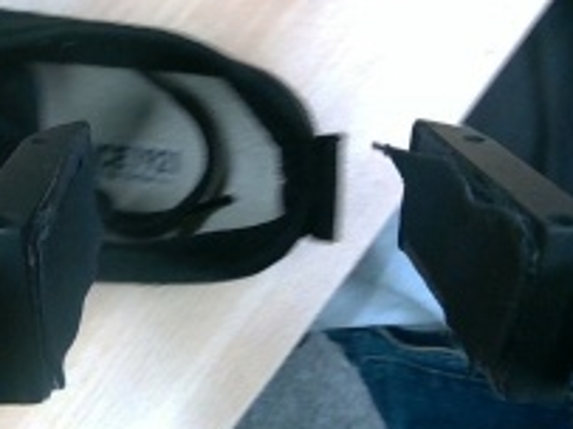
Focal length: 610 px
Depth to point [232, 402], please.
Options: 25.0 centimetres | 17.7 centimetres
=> 25.0 centimetres
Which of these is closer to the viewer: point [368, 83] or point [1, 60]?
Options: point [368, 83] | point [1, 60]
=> point [1, 60]
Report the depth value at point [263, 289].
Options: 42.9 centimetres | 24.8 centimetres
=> 24.8 centimetres
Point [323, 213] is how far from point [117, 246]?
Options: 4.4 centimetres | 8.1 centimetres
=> 8.1 centimetres
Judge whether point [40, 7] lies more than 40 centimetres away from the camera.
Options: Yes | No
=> No
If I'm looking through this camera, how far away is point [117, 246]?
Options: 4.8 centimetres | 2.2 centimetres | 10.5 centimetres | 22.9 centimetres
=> 22.9 centimetres
